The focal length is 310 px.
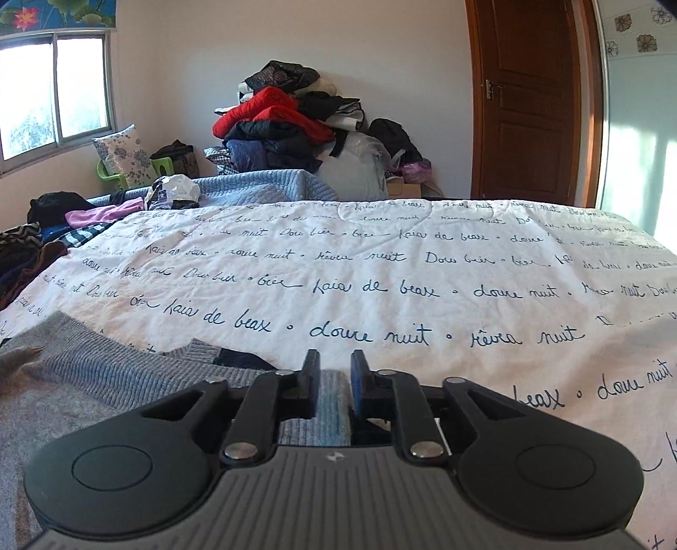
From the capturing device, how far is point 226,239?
0.44 m

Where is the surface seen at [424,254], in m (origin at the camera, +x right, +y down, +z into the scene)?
(0.101, -0.032, 0.347)

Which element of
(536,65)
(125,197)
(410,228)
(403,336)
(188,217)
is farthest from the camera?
(536,65)

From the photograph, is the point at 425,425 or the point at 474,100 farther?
the point at 474,100

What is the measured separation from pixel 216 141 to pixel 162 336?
8.486 ft

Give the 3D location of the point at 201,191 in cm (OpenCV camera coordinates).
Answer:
(-43.2, -29.6, 93.6)

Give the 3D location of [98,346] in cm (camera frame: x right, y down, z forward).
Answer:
(-20.5, 5.5, 21.6)

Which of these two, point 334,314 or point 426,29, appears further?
point 426,29

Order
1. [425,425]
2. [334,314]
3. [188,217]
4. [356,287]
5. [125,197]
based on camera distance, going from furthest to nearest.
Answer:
[125,197] > [188,217] > [356,287] > [334,314] > [425,425]

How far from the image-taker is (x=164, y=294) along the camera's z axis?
31.1cm

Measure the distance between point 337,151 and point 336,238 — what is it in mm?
1525

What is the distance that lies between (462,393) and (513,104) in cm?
238.9

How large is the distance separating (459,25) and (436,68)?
0.41m

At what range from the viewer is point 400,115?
6.441 ft

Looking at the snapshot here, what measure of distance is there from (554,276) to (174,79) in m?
2.98

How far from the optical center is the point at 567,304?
0.23 meters

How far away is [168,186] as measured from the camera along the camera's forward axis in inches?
33.29

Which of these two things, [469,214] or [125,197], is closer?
[469,214]

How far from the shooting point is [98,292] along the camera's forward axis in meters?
0.33

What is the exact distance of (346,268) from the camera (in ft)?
1.09

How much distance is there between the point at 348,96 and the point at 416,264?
2.08 m

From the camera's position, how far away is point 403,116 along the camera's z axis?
6.439ft

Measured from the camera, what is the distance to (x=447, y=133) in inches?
76.92
